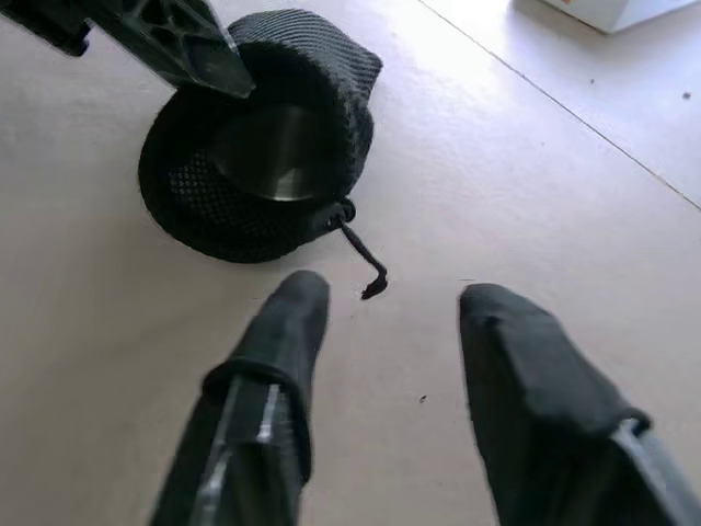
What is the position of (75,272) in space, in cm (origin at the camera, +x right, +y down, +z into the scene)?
(-10.5, 0.4, 16.8)

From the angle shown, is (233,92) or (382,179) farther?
(382,179)

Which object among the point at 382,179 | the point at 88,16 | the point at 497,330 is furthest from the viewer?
the point at 382,179

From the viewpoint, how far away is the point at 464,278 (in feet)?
0.574

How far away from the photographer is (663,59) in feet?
0.923

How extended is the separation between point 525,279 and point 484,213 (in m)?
0.038

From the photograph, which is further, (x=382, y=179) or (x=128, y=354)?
(x=382, y=179)

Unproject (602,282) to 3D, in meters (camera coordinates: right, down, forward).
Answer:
(0.110, 0.009, 0.179)

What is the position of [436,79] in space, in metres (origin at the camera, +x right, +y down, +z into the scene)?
(0.057, -0.111, 0.258)

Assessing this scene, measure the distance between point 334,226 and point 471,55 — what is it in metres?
0.190

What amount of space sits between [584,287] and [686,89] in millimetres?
186

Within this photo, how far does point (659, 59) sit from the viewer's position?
28.1 cm

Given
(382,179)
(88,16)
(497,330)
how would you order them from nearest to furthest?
1. (497,330)
2. (88,16)
3. (382,179)

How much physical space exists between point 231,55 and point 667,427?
19.7 centimetres

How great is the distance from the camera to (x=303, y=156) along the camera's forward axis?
0.163 m

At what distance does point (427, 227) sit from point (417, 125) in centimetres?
7.2

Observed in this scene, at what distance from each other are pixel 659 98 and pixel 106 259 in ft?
1.040

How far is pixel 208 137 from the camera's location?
16.5 centimetres

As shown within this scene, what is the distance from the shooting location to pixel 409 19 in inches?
11.79

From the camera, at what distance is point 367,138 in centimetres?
16.6

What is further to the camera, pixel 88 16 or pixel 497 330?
pixel 88 16

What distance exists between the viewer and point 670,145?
233mm

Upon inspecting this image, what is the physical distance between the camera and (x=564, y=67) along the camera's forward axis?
0.892ft
